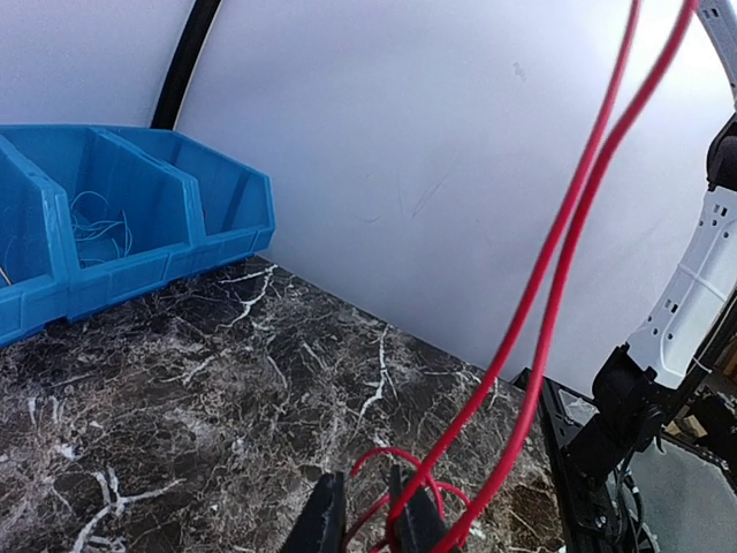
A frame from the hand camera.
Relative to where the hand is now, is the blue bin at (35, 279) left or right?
Left

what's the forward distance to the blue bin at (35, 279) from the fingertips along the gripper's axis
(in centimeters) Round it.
13 cm

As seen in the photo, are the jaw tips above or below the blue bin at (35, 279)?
Below

